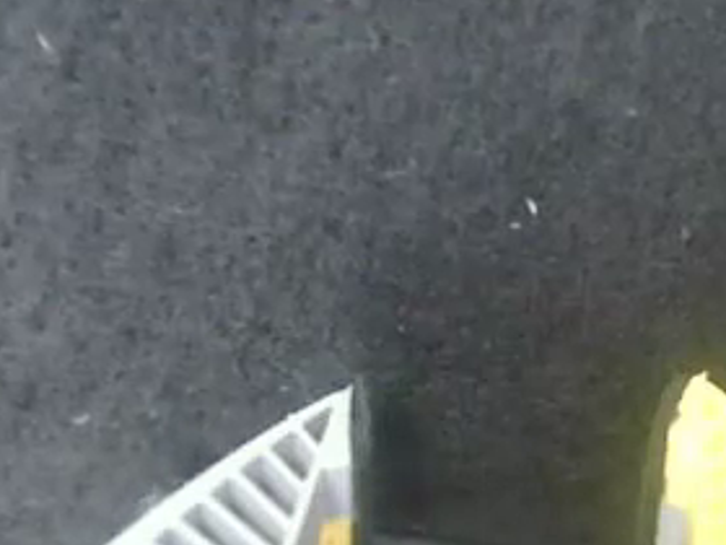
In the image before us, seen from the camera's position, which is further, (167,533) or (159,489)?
(159,489)

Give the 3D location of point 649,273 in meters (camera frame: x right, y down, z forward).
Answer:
(0.029, 0.000, 0.118)

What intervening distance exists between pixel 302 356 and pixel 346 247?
0.013 m

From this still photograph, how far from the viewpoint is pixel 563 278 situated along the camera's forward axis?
0.119 meters

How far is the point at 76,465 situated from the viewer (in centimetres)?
12.9

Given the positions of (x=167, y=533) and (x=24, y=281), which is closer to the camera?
(x=167, y=533)

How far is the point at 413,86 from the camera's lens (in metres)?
0.116

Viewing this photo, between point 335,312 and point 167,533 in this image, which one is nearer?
point 167,533

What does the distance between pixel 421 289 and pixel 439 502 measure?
2.4 centimetres

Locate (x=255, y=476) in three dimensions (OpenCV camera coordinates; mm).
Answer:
(-10, 19, 110)

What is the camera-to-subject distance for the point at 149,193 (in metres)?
0.121

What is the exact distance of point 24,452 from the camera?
5.07 inches

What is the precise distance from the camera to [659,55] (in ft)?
0.371

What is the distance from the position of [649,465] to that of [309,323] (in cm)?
3.8

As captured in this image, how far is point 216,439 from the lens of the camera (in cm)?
12.7

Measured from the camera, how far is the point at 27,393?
127 mm

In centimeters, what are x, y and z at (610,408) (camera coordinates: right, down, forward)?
(2.6, 1.4, 12.3)

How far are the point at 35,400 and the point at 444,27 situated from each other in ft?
0.188

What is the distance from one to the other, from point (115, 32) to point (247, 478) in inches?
1.76

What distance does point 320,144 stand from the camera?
0.388 feet
